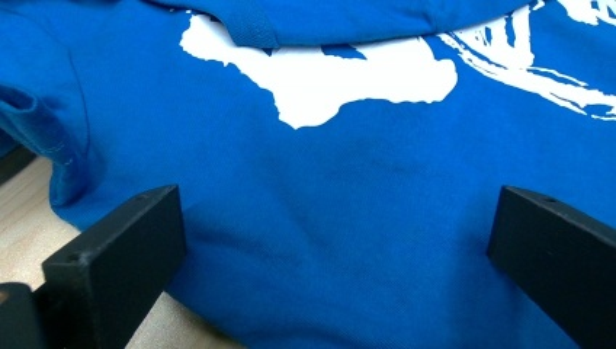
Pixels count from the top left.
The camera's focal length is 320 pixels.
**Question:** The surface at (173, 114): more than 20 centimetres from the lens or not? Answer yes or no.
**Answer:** no

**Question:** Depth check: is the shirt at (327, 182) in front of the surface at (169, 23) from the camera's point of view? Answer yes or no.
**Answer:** yes

